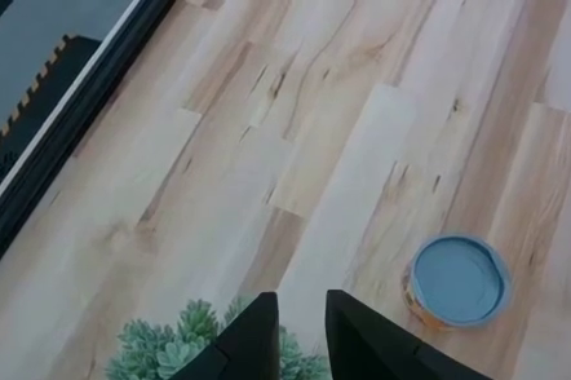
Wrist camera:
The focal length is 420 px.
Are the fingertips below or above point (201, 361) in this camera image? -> Above.
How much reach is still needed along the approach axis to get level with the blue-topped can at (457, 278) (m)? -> 0.167
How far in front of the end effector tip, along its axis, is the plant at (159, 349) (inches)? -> 3.0
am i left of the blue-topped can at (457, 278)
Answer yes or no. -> Yes.
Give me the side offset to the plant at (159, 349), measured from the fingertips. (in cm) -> left by 6.0
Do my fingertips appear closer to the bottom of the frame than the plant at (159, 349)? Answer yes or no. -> No.
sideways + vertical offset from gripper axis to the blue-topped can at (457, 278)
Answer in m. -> right by 0.126 and down by 0.071
